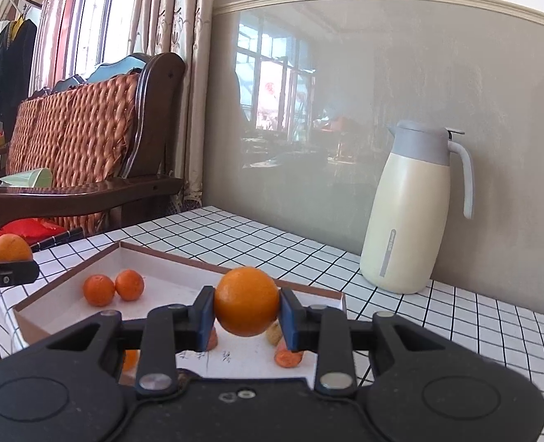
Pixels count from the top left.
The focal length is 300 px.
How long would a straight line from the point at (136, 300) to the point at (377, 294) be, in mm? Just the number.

362

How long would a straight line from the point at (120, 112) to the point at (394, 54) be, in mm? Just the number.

678

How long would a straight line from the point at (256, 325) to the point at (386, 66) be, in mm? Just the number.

585

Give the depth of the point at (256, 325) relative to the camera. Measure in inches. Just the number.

5.0

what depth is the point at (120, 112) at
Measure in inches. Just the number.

27.9

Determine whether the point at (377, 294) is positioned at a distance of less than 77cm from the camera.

yes

